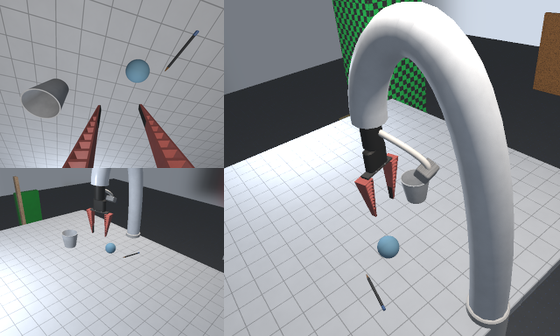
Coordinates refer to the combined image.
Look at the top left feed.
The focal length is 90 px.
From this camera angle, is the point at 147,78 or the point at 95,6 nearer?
the point at 95,6

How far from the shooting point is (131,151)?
44.5 cm

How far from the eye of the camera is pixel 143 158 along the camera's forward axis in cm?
47.5

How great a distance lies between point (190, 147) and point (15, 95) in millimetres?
720

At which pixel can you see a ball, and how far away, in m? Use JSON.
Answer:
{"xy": [137, 71], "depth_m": 0.204}

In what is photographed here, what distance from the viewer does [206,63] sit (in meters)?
0.250

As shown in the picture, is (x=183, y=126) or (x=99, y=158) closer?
(x=183, y=126)

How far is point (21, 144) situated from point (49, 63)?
433 mm

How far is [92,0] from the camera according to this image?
191mm

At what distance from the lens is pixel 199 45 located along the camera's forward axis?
0.756 feet

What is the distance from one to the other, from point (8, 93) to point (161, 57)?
1.527ft

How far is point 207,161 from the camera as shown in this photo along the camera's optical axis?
48.7cm

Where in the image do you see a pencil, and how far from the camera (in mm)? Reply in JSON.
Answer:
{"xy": [182, 49], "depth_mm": 229}

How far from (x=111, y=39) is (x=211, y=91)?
0.338 m

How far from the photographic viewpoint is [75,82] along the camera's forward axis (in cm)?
27.8

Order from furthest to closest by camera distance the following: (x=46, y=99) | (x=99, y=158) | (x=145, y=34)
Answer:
(x=99, y=158) → (x=46, y=99) → (x=145, y=34)

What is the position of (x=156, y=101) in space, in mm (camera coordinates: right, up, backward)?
(145, -56, -309)

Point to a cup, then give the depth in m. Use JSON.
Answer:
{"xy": [43, 100], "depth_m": 0.264}

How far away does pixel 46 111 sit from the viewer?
250 mm

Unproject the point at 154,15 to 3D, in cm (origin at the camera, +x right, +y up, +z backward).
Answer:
(9.1, 14.6, -20.2)
